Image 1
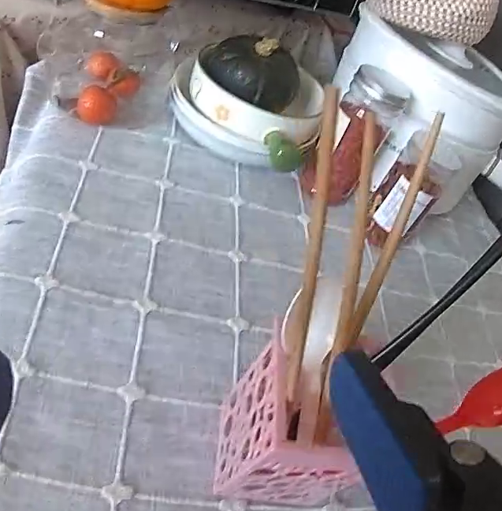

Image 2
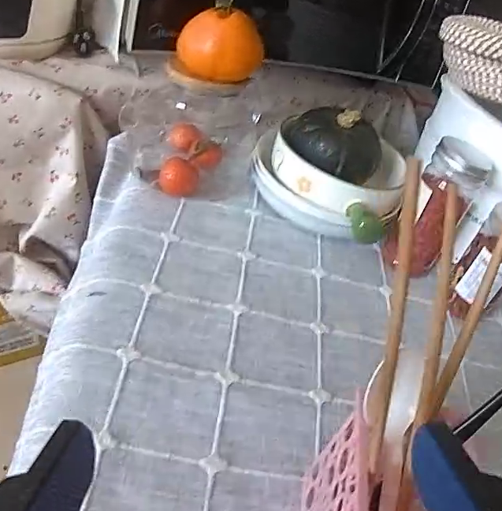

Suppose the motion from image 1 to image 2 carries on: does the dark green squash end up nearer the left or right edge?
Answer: right
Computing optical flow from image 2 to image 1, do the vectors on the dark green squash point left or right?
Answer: left
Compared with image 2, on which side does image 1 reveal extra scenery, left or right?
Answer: right
